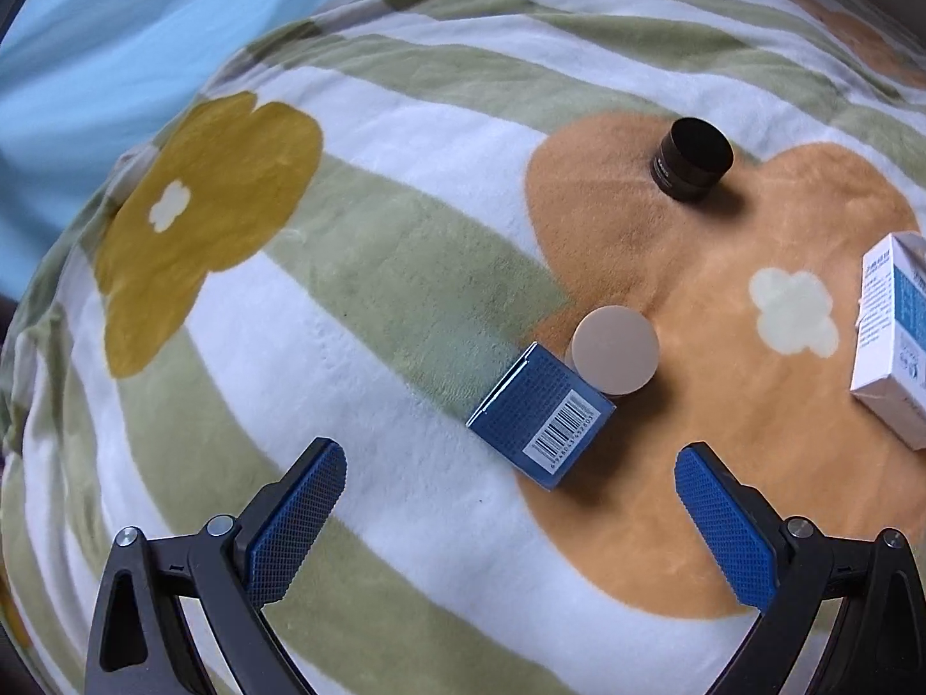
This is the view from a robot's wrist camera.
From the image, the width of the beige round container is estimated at 3.3 cm.
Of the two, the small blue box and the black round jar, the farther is the black round jar.
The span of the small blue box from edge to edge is 3.7 cm.
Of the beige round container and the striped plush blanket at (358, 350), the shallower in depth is the beige round container.
